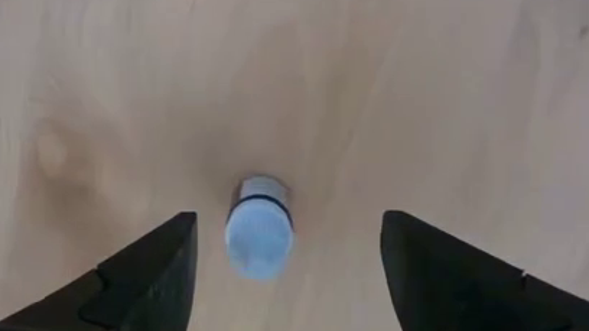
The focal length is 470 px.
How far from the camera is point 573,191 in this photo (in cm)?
16.3

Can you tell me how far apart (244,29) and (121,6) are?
3.8 centimetres

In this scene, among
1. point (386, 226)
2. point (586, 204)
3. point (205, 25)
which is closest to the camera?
point (386, 226)

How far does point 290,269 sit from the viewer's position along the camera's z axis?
160 mm

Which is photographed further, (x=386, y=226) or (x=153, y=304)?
(x=386, y=226)

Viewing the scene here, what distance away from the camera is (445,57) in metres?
0.149

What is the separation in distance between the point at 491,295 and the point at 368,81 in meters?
0.089

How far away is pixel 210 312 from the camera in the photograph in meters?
0.161

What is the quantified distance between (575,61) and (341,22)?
0.073m

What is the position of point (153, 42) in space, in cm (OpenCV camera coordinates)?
(-4.4, -3.8, 13.9)

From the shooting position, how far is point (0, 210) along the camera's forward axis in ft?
0.479

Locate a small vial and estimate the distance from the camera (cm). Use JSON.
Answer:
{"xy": [259, 229], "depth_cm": 11.8}

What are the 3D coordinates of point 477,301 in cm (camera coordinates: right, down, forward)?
(2.6, 2.0, 7.3)

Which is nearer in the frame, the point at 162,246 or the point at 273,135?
the point at 162,246

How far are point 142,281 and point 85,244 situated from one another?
0.316 ft

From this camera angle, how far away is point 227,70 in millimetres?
143

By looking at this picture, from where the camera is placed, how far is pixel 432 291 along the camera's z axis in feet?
0.283

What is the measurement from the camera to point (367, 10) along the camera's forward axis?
5.64 inches
